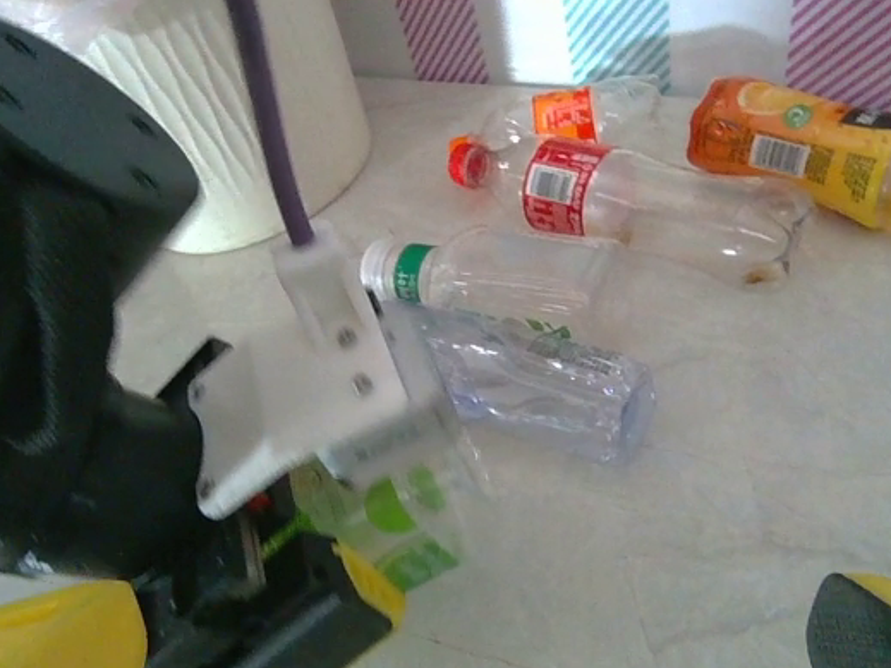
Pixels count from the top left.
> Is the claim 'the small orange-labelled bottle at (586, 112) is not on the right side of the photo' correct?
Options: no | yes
no
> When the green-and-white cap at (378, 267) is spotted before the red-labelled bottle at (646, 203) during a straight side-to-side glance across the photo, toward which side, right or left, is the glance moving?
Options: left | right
right
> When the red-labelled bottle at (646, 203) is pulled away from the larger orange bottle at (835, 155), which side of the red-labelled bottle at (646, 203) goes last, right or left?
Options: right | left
right
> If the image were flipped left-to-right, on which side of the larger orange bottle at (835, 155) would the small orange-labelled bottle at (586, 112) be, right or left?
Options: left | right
right
